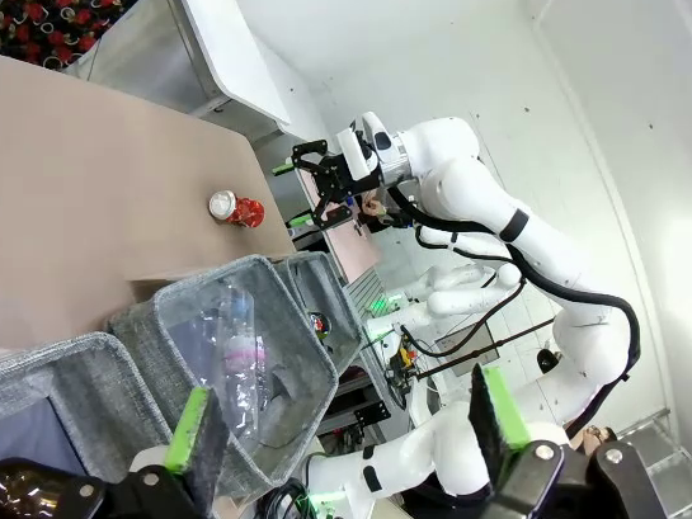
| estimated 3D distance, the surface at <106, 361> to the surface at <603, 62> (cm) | 318 |
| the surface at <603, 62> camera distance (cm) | 249 |
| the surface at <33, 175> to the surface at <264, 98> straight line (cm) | 126 |
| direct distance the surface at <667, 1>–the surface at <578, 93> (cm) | 137 |
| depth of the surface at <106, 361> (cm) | 32 |
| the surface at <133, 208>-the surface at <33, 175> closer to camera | surface at <33, 175> |
